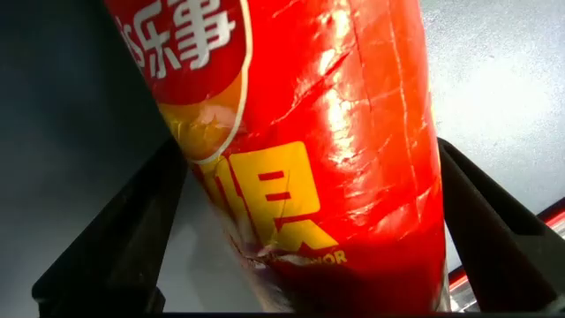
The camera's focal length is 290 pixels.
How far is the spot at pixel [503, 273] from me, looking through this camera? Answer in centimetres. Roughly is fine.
8 cm

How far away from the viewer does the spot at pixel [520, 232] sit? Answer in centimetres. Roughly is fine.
8 cm

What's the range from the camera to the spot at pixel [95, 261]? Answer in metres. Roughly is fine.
0.07 m

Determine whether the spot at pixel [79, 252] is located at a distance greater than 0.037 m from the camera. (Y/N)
Y

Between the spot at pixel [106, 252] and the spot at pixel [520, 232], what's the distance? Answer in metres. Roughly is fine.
0.11 m

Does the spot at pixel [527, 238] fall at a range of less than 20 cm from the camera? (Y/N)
Y

